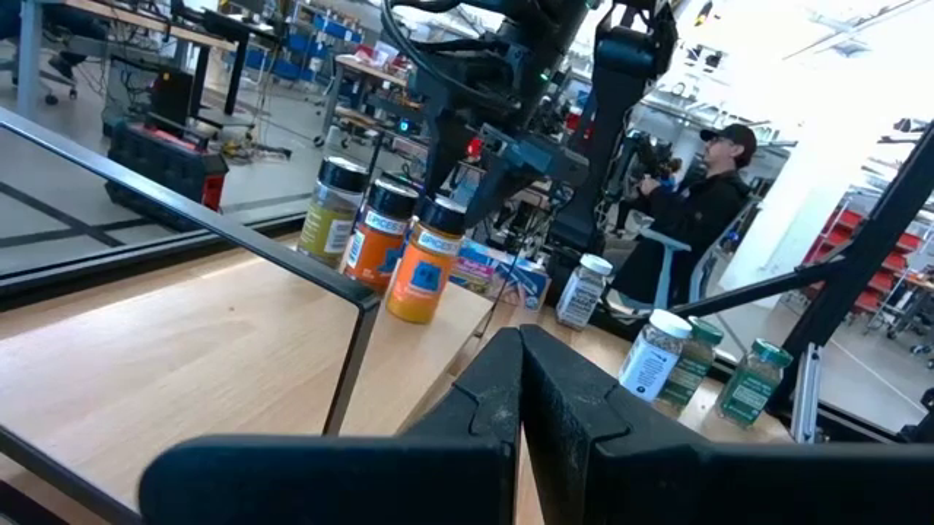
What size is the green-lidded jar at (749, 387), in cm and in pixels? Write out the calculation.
True size ≈ 11.2 cm
Edges: (729, 419), (777, 346)
Apparent size = sqrt((777 - 729)^2 + (419 - 346)^2) = 87 px
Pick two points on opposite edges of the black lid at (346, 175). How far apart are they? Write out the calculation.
True size ≈ 4.1 cm
Edges: (322, 167), (366, 182)
Apparent size = sqrt((366 - 322)^2 + (182 - 167)^2) = 46 px
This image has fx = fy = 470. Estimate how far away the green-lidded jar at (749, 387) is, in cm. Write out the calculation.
Depth = focal length * true size / apparent size = 470 * 11.2 / 87 = 60.5 cm
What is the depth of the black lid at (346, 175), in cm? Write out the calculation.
Depth = focal length * true size / apparent size = 470 * 4.1 / 46 = 41.9 cm
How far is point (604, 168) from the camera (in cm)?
64.0
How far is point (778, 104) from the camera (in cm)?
387.9
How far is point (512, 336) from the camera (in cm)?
9.9
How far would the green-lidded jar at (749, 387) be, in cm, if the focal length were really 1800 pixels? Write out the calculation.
Depth = focal length * true size / apparent size = 1800 * 11.2 / 87 = 231.7 cm
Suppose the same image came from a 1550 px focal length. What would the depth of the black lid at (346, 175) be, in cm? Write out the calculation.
Depth = focal length * true size / apparent size = 1550 * 4.1 / 46 = 138.2 cm
